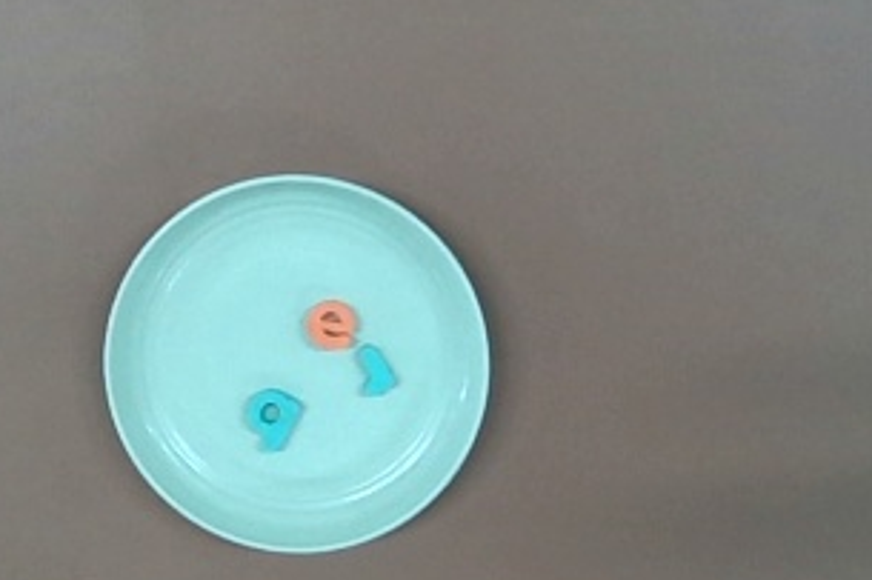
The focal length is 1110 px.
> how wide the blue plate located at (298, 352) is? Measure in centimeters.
19.6 cm
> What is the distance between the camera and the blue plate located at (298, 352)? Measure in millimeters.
587 mm
